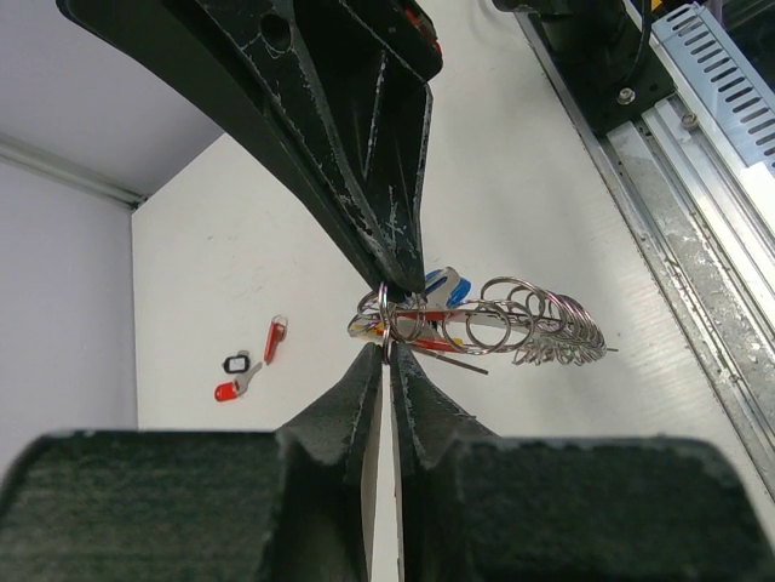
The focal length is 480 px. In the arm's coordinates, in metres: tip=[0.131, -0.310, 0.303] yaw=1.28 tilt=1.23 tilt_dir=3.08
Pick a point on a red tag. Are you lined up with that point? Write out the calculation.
Red tag: at (424, 331)
Spot straight below the gripper: (590, 403)
Error right in the image ≈ 0.003 m
Error up in the image ≈ 0.010 m
Image right, in the arm's axes = (cos(yaw), sin(yaw)) = (cos(1.28), sin(1.28)) = (0.287, 0.958)
Image up, in the arm's axes = (-sin(yaw), cos(yaw)) = (-0.958, 0.287)
Move = error right * image right + error up * image up = 0.003 * (0.287, 0.958) + 0.010 * (-0.958, 0.287) = (-0.009, 0.006) m
Goal = tip + move = (0.131, -0.310) + (-0.009, 0.006) = (0.122, -0.304) m
Distance to move = sqrt((-0.009)^2 + 0.006^2) = 0.011 m
Lined up (within 0.02 m)? 0.011 < 0.02, so yes
